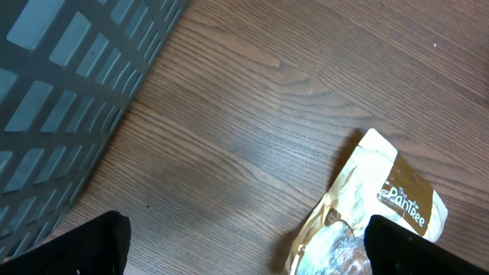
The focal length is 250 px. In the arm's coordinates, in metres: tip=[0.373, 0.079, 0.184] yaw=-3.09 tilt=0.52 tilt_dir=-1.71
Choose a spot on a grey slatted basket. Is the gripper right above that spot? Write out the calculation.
Grey slatted basket: pixel (72, 67)
Where the gripper would land: (227, 176)
Offset right in the picture ≈ -0.089 m
Offset up in the picture ≈ 0.074 m
Picture right, in the arm's axes = (cos(yaw), sin(yaw)) = (cos(-3.09), sin(-3.09)) = (-0.999, -0.052)
Picture up, in the arm's axes = (-sin(yaw), cos(yaw)) = (0.052, -0.999)
Move = offset right × picture right + offset up × picture up = -0.089 × (-0.999, -0.052) + 0.074 × (0.052, -0.999) = (0.093, -0.069) m
Goal = tip + move = (0.373, 0.079) + (0.093, -0.069) = (0.466, 0.010) m
Distance to move = √(0.093² + (-0.069)²) = 0.116 m
Lined up (within 0.02 m)? 0.116 ≥ 0.02, so no
